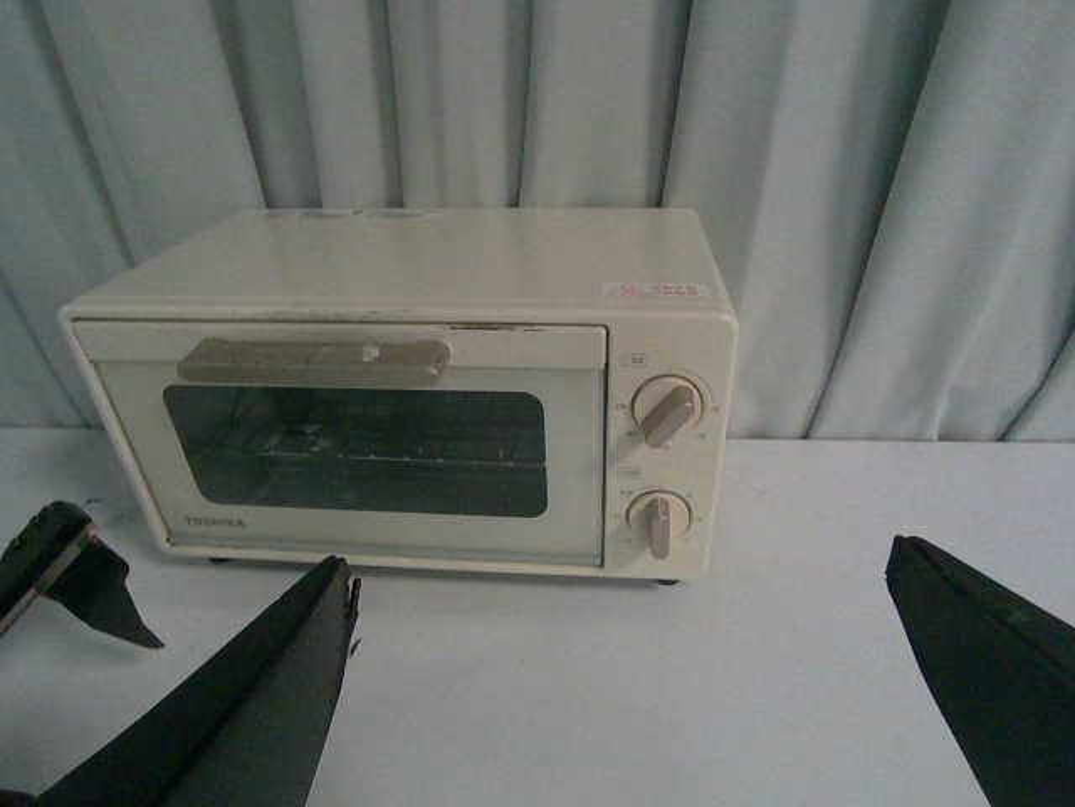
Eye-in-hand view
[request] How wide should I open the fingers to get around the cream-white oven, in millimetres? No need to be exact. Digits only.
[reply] 254
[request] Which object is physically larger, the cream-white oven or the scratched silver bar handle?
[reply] cream-white oven
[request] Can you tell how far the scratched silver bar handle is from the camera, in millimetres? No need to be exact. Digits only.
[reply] 326
